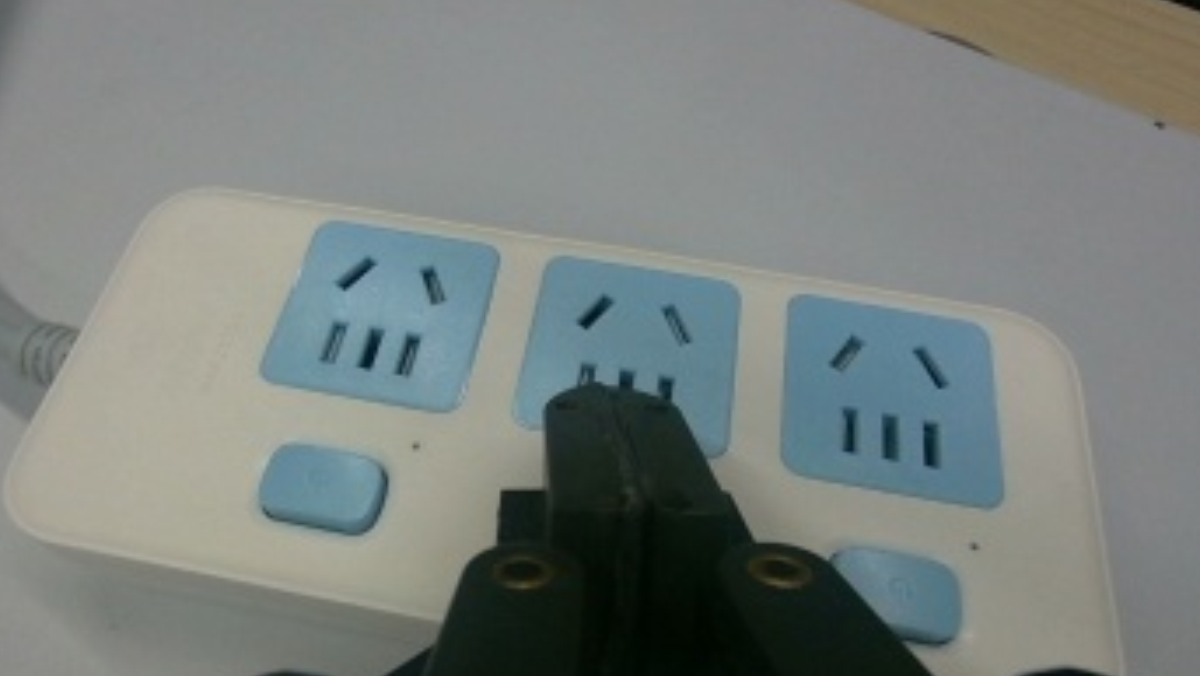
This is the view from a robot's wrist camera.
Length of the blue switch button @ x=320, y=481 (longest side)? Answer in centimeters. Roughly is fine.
about 2 cm

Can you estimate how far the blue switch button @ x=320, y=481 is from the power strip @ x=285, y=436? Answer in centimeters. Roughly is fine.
about 1 cm

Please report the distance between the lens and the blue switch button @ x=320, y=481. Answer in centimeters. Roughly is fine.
about 11 cm

